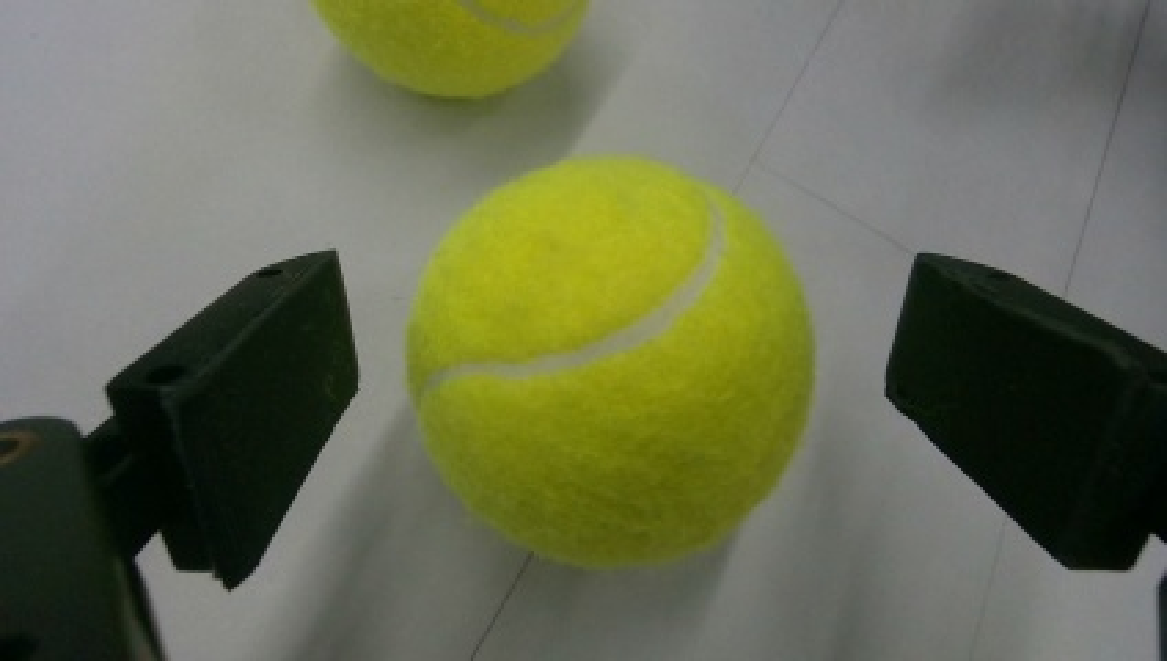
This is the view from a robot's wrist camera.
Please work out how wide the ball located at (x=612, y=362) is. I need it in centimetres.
6
